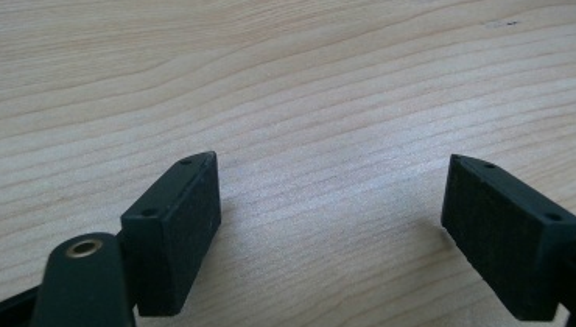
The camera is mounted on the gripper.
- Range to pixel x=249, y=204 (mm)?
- 113 mm or so.
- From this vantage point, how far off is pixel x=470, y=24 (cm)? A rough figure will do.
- That's 16 cm.
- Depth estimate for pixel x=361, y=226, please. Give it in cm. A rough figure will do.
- I'd estimate 11 cm.
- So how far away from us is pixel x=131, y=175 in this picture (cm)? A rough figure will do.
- I'd estimate 12 cm.
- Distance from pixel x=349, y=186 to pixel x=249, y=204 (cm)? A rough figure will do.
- About 3 cm.
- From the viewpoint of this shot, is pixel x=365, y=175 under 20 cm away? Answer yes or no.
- Yes
